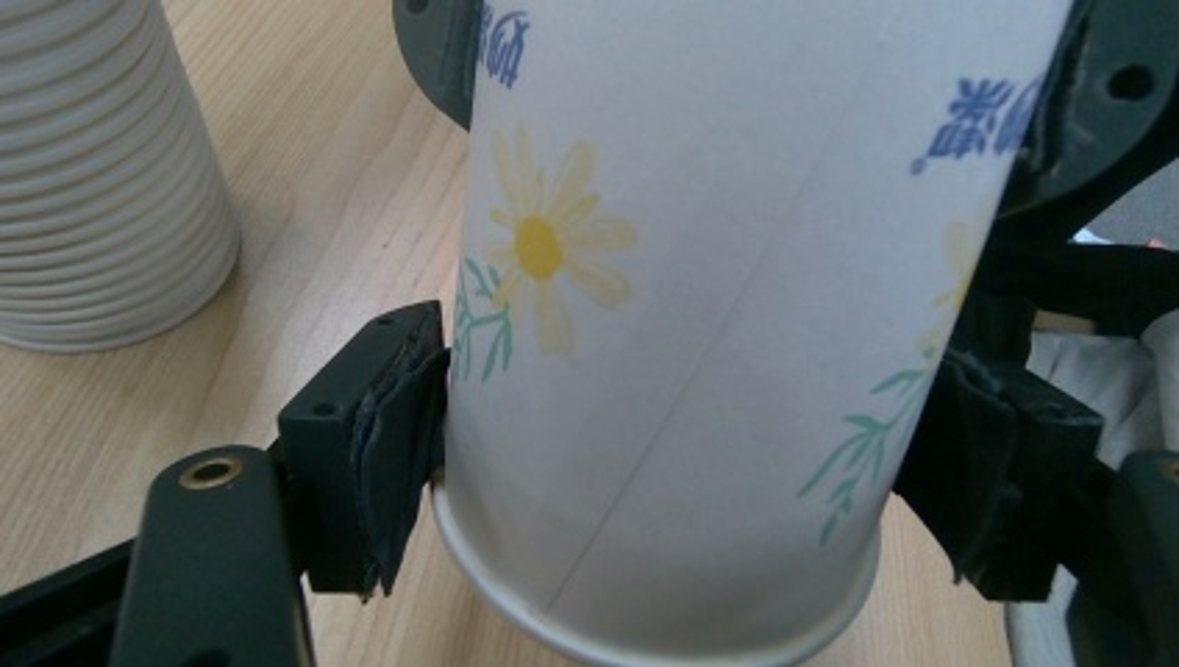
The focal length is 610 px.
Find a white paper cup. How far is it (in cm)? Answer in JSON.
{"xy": [743, 154], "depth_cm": 5.2}
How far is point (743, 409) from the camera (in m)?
0.061
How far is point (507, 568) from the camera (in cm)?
7.8
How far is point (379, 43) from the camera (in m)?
0.252
